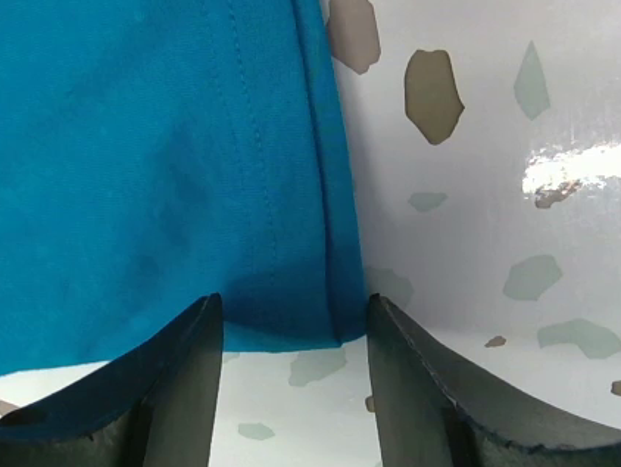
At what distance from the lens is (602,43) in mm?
117

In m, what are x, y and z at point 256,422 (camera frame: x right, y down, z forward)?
(-0.017, 0.059, 0.178)

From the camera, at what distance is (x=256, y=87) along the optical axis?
129mm

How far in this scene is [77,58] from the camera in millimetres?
134

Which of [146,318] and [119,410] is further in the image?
[146,318]

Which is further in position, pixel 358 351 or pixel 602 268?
pixel 358 351

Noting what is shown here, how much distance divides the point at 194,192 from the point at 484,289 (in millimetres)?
76

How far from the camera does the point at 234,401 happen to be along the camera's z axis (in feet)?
0.580

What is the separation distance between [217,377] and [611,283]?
9.6 cm

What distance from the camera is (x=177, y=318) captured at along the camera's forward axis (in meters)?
0.124

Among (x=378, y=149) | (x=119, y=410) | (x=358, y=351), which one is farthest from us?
(x=358, y=351)

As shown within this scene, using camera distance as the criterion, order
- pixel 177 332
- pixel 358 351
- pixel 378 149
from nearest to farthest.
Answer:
1. pixel 177 332
2. pixel 378 149
3. pixel 358 351

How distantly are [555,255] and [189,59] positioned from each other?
0.314 feet

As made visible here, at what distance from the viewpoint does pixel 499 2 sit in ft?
0.386

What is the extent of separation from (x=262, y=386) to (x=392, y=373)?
0.231 feet

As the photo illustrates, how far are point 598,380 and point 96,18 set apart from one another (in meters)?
0.150

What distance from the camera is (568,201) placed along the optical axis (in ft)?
0.429

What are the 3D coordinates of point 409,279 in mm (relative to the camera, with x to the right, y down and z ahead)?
(25, 12, 147)

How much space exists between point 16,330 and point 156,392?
0.106m

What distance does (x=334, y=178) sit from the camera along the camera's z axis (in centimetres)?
13.5

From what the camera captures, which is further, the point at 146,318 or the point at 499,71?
the point at 146,318

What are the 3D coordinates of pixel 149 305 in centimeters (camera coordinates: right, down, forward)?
(-4.5, 2.0, 16.0)

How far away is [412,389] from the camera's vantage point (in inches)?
3.61
